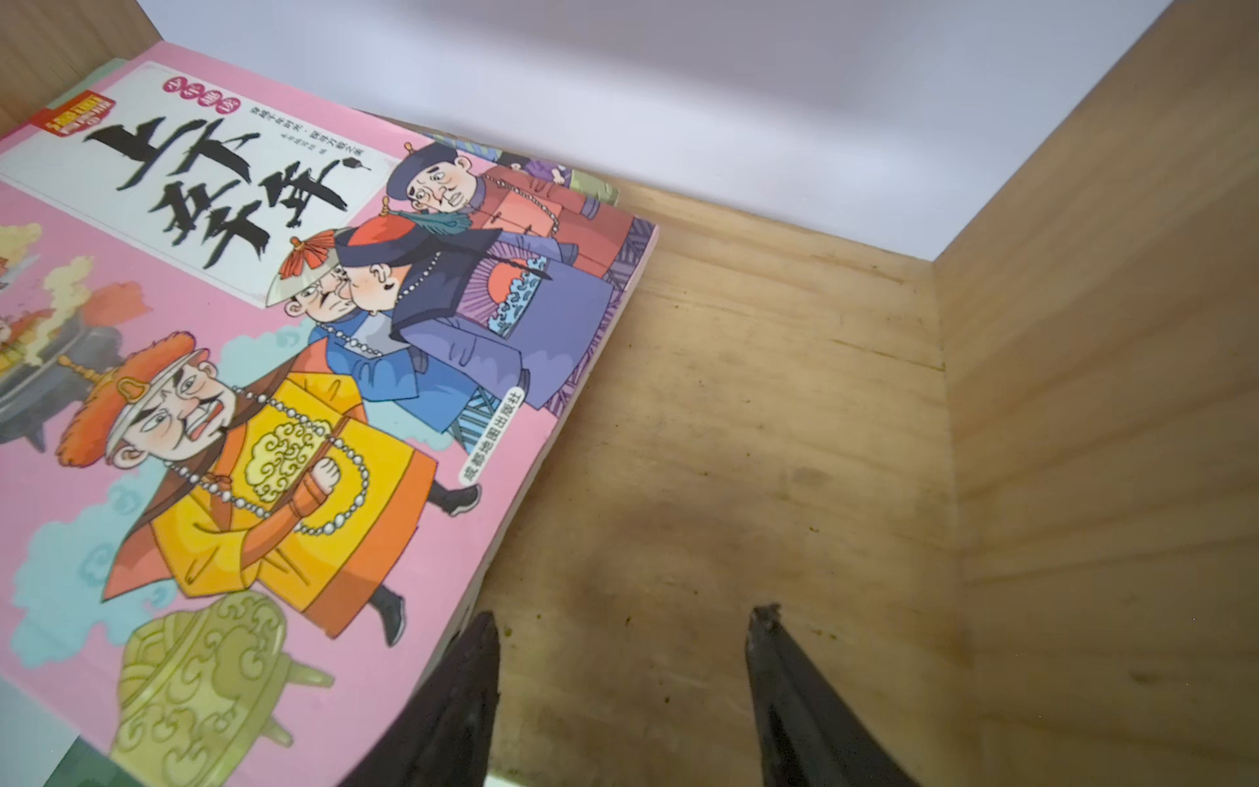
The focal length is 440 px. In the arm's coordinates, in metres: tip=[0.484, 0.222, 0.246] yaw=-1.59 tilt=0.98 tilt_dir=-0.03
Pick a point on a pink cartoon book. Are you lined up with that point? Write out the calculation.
Pink cartoon book: at (237, 382)
Going straight down, the gripper lands at: (618, 640)
Offset right in the picture ≈ -0.116 m
Offset up in the picture ≈ 0.063 m
Picture right, in the arm's axes = (cos(yaw), sin(yaw)) = (cos(-1.59), sin(-1.59)) = (-0.019, -1.000)
Picture up, in the arm's axes = (-sin(yaw), cos(yaw)) = (1.000, -0.019)
Move = offset right × picture right + offset up × picture up = -0.116 × (-0.019, -1.000) + 0.063 × (1.000, -0.019) = (0.065, 0.115) m
Target = tip + move = (0.484, 0.222) + (0.065, 0.115) = (0.549, 0.337) m
Distance to move = √(0.065² + 0.115²) = 0.132 m
Lined up (within 0.02 m)? 0.132 ≥ 0.02, so no
